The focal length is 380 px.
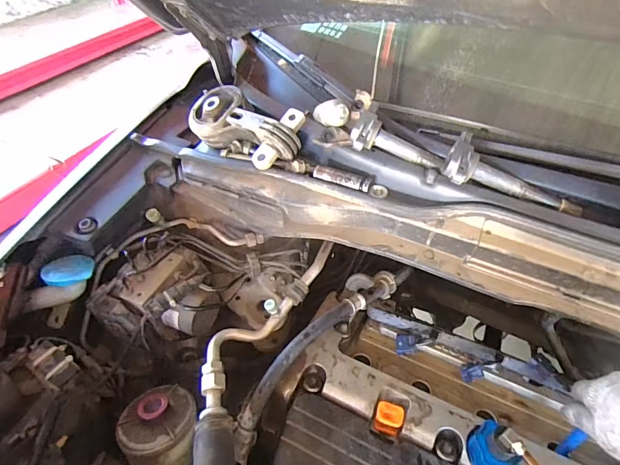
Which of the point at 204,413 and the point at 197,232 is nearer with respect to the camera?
the point at 204,413

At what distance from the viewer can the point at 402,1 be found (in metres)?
0.362

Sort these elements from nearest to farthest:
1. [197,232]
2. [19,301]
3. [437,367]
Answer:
[19,301]
[437,367]
[197,232]

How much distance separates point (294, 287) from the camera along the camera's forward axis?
56.9 cm

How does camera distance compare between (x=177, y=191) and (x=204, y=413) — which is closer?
(x=204, y=413)

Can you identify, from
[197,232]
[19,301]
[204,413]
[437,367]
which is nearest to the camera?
[204,413]

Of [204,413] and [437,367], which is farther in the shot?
[437,367]

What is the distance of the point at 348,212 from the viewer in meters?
0.515

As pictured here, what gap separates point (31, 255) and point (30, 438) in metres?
0.238

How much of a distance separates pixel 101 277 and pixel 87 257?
50 millimetres

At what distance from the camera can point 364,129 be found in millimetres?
485

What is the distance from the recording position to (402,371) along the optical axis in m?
0.591

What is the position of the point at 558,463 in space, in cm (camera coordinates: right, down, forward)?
(30.8, 28.5, 47.0)

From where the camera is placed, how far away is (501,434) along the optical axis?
0.437 meters

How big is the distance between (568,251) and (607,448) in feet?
0.682

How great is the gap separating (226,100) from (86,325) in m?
0.406

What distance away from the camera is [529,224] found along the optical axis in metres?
0.424

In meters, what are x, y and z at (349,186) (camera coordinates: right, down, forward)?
(0.053, -0.062, 0.498)

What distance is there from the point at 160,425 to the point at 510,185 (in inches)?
20.00

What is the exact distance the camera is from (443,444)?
49.2cm

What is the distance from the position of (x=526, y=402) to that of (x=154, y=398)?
19.76 inches

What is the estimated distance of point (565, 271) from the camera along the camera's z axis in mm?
427

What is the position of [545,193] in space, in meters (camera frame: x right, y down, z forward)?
(0.292, -0.049, 0.452)
